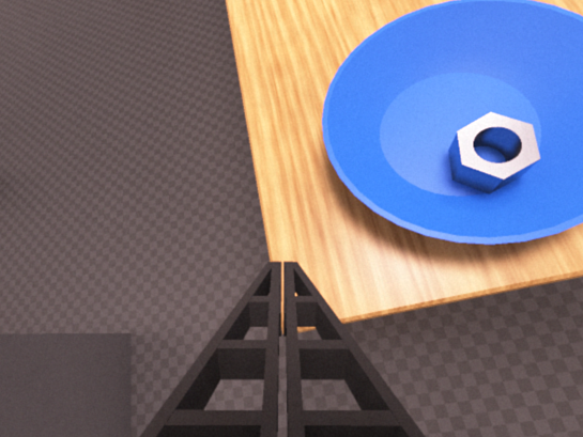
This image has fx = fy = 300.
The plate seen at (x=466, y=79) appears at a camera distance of 19 centimetres.
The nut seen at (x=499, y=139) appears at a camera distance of 16 centimetres.
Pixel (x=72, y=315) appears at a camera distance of 126 centimetres.
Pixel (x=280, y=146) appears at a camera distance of 20 centimetres.
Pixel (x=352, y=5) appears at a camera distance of 23 centimetres.
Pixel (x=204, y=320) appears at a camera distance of 113 centimetres.
